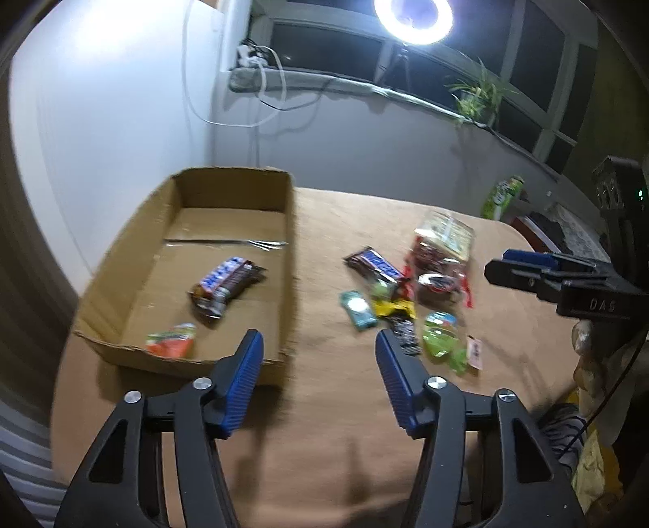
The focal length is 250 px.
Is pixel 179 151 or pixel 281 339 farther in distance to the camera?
pixel 179 151

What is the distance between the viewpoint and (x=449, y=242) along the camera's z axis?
317mm

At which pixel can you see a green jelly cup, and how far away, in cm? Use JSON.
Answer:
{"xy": [439, 332], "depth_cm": 21.9}

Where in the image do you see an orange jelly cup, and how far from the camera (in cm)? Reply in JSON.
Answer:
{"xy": [170, 345], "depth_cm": 15.2}

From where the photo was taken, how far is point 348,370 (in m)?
0.197

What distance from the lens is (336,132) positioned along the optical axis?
0.689m

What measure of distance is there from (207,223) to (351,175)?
620 mm

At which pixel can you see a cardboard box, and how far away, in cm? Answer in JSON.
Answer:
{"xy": [121, 243], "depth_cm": 17.7}

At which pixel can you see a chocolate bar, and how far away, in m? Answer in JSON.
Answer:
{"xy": [227, 284], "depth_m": 0.208}

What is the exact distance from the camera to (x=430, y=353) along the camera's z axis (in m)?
0.218

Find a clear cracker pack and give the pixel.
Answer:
(446, 238)

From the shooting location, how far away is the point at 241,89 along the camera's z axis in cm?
55.2

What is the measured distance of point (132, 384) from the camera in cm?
14.5

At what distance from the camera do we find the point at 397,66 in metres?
0.581

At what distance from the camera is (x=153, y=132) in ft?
1.013

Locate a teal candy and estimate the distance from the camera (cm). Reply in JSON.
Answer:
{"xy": [359, 308], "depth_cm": 24.1}

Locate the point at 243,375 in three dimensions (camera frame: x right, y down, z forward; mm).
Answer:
(-28, 38, 81)

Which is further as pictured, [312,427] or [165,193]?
[165,193]

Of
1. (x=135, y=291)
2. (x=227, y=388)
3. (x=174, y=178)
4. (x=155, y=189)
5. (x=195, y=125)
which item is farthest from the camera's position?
(x=195, y=125)

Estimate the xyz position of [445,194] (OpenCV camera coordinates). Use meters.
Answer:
(0.494, -0.298, 0.868)

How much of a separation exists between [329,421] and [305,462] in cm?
3.8

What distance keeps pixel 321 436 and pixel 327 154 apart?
30.14 inches

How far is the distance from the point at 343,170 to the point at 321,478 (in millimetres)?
811
